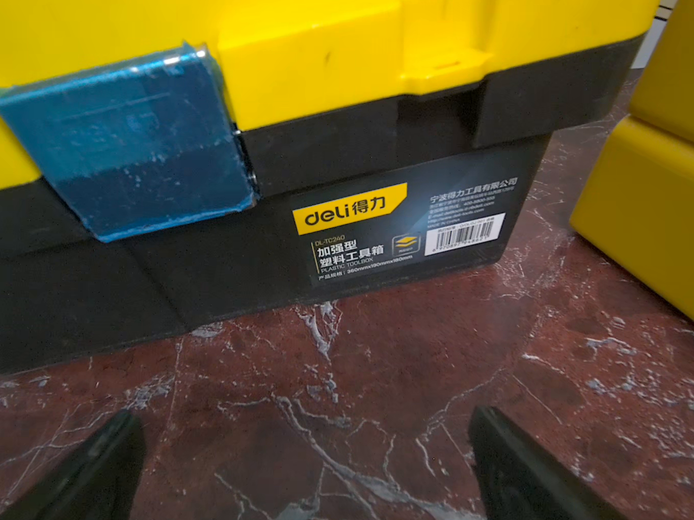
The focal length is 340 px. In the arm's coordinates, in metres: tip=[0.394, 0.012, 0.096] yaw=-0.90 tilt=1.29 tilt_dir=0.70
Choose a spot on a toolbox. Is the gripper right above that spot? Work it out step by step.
Toolbox: at (148, 130)
Spot straight below the gripper: (329, 494)
Gap right in the picture ≈ -0.043 m
Gap up in the picture ≈ 0.063 m
Picture right, in the arm's axes = (cos(yaw), sin(yaw)) = (cos(-0.90), sin(-0.90)) = (0.622, -0.783)
Picture up, in the arm's axes = (-sin(yaw), cos(yaw)) = (0.783, 0.622)
Move = gap right × picture right + gap up × picture up = -0.043 × (0.622, -0.783) + 0.063 × (0.783, 0.622) = (0.023, 0.073) m
New position = tip + move = (0.394, 0.012) + (0.023, 0.073) = (0.417, 0.085) m
Distance to move = √(0.023² + 0.073²) = 0.077 m
Lined up (within 0.02 m)? 0.077 ≥ 0.02, so no
